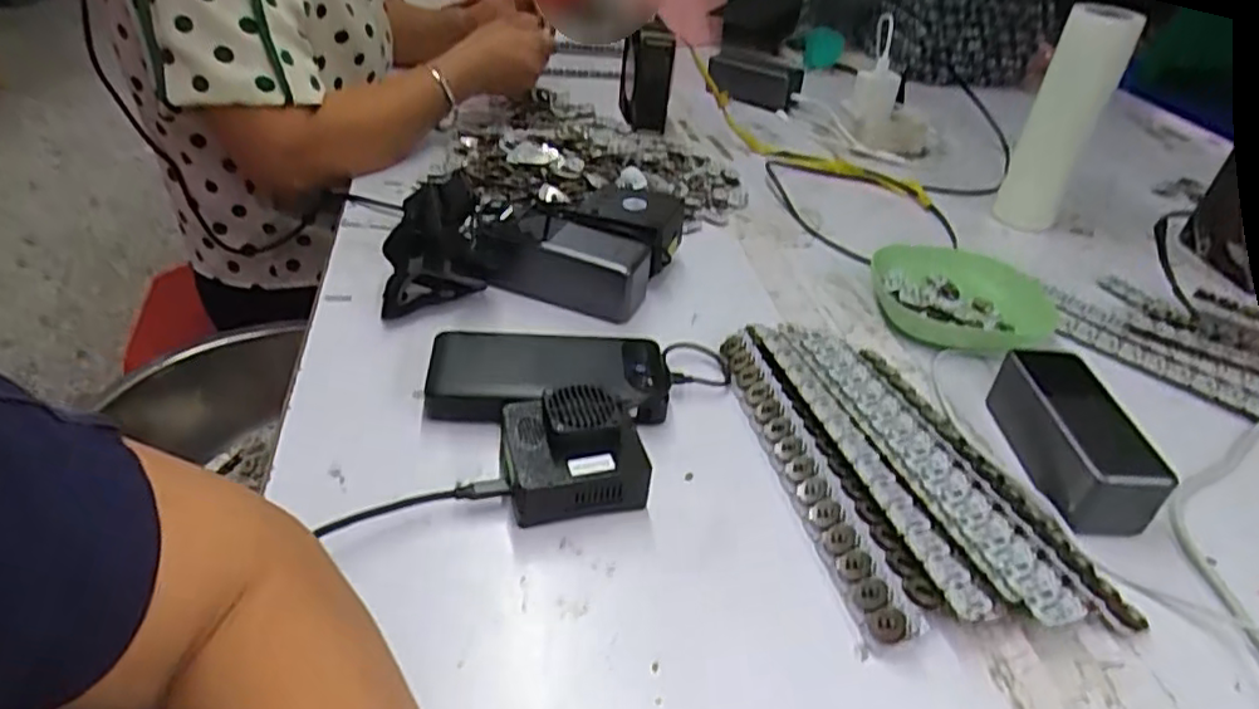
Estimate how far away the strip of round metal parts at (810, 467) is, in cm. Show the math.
Edges: (724, 340), (900, 641)
Actual span ≈ 22.0 cm
Apparent span = sqrt((900 - 724)^2 + (641 - 340)^2) = 349 px
Focal length ≈ 760 px
Distance = focal length * actual span / apparent span = 760 * 22.0 / 349 = 47.9 cm
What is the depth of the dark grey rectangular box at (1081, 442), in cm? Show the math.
Edges: (1005, 356), (1145, 528)
Actual span ≈ 14.8 cm
Apparent span = sqrt((1145 - 1005)^2 + (528 - 356)^2) = 222 px
Distance = focal length * actual span / apparent span = 760 * 14.8 / 222 = 50.7 cm
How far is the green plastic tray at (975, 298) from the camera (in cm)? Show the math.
Edges: (872, 288), (1057, 313)
Actual span ≈ 16.3 cm
Apparent span = sqrt((1057 - 872)^2 + (313 - 288)^2) = 187 px
Distance = focal length * actual span / apparent span = 760 * 16.3 / 187 = 66.2 cm
